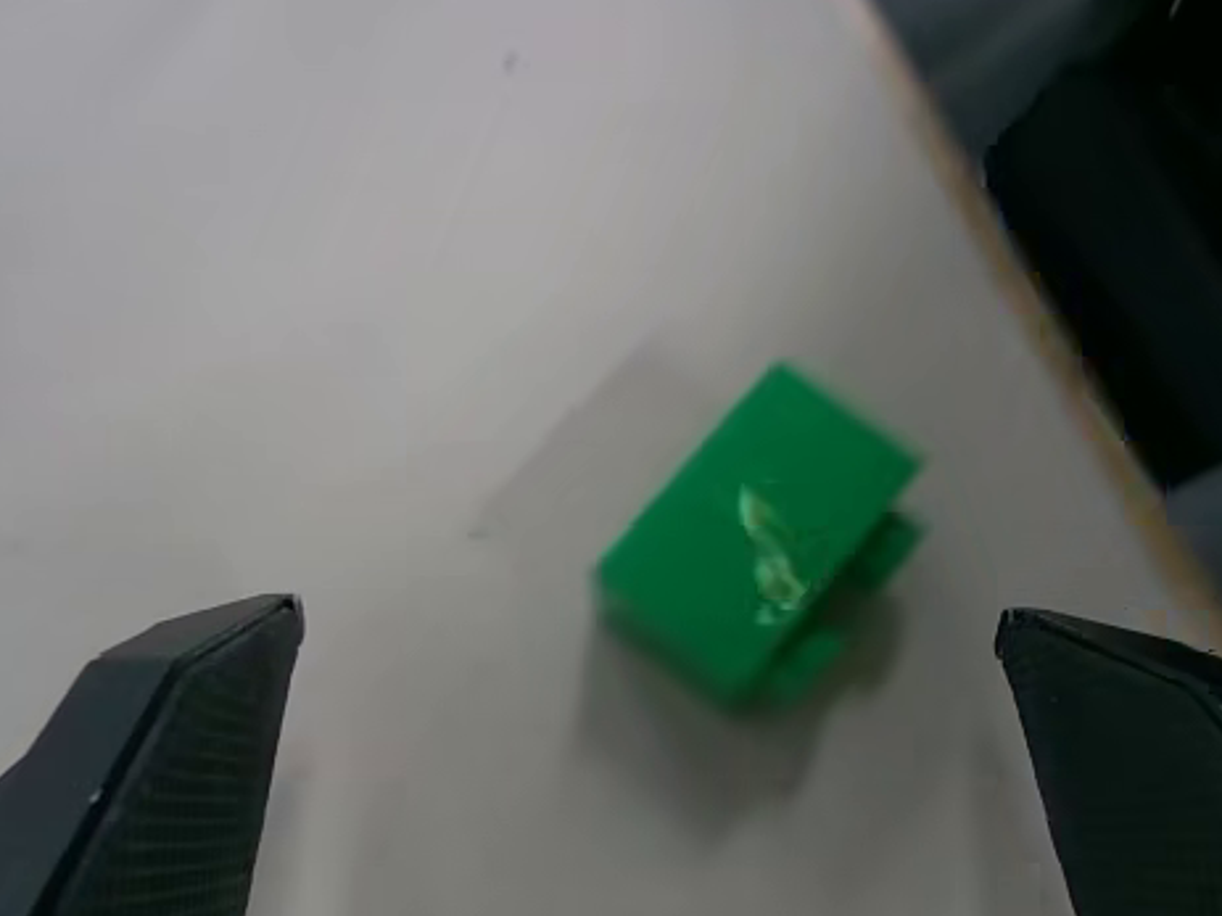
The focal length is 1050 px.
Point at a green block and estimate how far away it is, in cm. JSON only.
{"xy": [771, 521], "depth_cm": 10.5}
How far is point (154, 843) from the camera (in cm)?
6.8
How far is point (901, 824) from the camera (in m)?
0.11
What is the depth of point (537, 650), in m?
0.12
